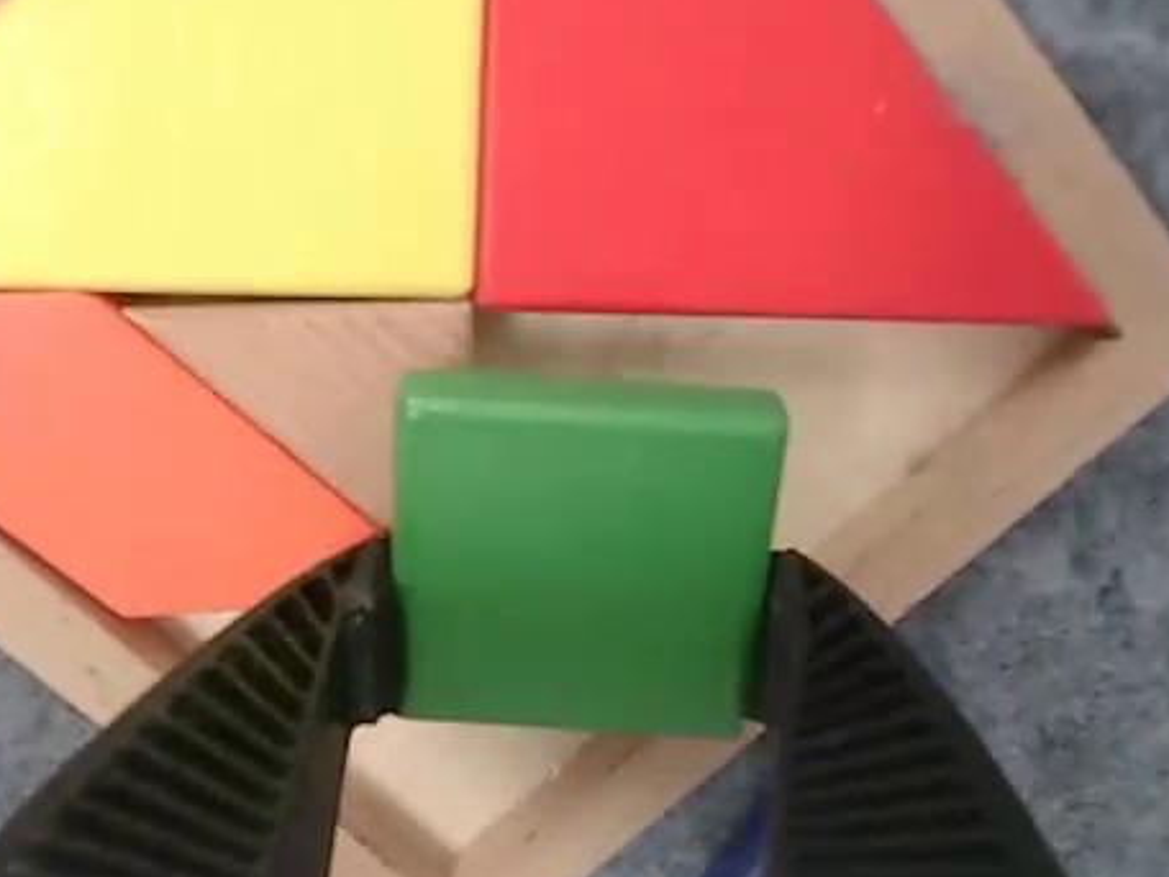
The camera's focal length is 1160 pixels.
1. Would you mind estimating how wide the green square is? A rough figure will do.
0.04 m
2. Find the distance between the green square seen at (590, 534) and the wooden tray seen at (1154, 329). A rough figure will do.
0.07 m
